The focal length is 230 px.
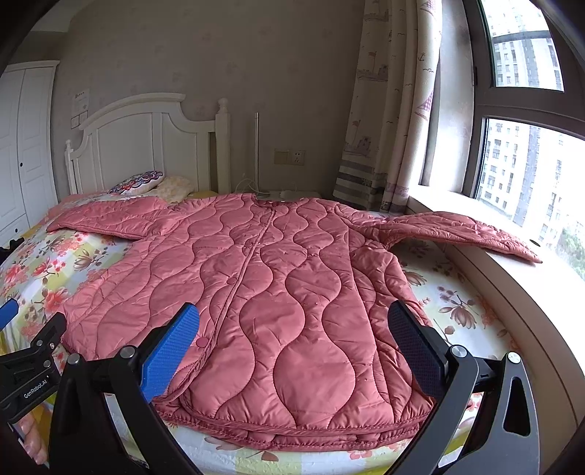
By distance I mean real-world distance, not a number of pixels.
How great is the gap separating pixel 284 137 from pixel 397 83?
2.440 feet

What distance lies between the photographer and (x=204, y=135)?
3.795 feet

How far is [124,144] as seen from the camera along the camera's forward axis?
1.124m

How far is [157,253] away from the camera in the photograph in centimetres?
35.9

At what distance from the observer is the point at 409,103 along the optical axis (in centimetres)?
53.0

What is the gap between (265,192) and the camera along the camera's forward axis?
1292 mm

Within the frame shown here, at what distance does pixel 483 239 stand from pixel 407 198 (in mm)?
366

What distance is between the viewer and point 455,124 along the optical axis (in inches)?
27.95

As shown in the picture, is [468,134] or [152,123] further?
[152,123]

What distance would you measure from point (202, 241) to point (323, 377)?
13.04 inches

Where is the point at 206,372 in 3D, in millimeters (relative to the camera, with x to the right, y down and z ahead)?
(-83, 124, 178)

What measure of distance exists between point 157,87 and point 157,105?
5.35 inches

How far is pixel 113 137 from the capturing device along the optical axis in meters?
1.086

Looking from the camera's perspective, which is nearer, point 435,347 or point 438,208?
point 435,347

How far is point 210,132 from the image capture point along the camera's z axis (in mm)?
1155

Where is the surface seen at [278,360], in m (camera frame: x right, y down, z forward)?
(-0.016, 0.116, 0.199)

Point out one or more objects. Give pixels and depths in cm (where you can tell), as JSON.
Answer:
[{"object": "window sill", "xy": [512, 288]}, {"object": "pink quilted coat", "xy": [263, 292], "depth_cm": 29.3}, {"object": "pillow", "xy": [136, 182], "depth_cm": 93.7}]

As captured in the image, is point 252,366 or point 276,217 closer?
point 252,366
